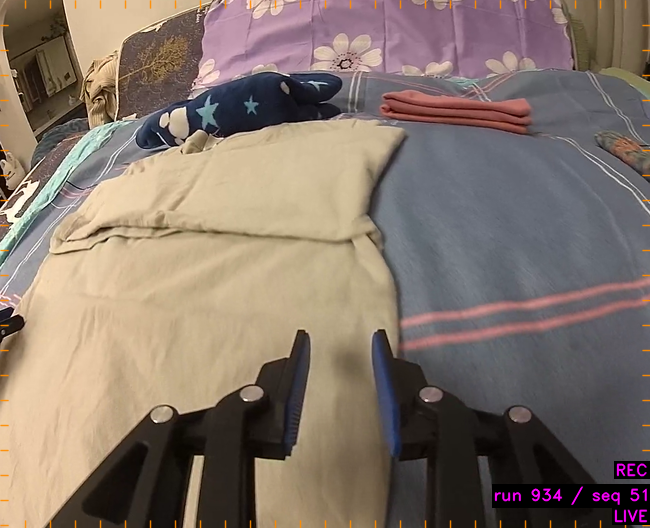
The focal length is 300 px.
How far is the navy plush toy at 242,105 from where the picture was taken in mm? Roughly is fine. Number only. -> 372
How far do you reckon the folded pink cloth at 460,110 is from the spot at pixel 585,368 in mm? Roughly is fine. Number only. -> 317
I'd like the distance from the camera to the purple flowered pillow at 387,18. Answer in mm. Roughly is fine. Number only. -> 737
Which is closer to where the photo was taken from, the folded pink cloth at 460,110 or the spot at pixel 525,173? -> spot at pixel 525,173
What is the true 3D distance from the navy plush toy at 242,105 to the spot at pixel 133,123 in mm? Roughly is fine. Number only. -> 589
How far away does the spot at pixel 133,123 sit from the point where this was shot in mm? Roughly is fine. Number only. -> 686
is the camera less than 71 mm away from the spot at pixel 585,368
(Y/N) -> N
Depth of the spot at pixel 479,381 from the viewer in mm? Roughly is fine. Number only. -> 119
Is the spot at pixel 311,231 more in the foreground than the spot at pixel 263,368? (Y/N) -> N
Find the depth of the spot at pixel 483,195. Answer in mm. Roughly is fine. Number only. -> 199
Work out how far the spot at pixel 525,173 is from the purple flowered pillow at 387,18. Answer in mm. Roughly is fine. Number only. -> 920
